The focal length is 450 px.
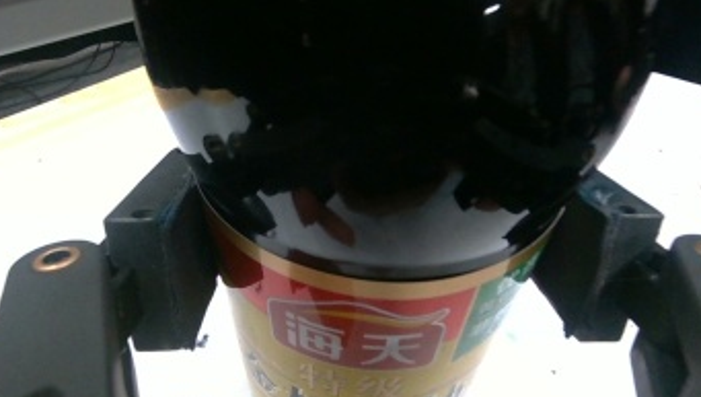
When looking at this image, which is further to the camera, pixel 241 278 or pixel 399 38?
pixel 241 278

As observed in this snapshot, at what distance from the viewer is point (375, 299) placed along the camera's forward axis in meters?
0.073

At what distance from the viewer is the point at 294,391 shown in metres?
0.093

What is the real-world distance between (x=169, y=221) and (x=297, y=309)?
0.088ft

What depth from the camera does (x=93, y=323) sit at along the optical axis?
6.0cm

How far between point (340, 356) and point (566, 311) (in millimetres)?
47

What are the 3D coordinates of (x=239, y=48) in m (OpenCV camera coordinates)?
(-0.013, -0.018, 0.052)

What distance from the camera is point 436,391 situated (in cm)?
9.2

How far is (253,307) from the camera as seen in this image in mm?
85

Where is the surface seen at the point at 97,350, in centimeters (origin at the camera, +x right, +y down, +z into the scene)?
(-3.3, 2.0, 5.6)

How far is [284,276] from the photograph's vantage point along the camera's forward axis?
0.074m

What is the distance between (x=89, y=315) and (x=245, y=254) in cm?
2.5

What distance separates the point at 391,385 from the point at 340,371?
0.011m

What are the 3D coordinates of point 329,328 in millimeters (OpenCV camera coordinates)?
(-4, 23, 78)

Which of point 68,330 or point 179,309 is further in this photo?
point 179,309

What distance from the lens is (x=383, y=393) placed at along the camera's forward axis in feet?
0.290

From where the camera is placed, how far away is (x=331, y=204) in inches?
2.44

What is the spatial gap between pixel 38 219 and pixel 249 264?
25.3cm

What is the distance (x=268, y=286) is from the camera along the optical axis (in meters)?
0.077
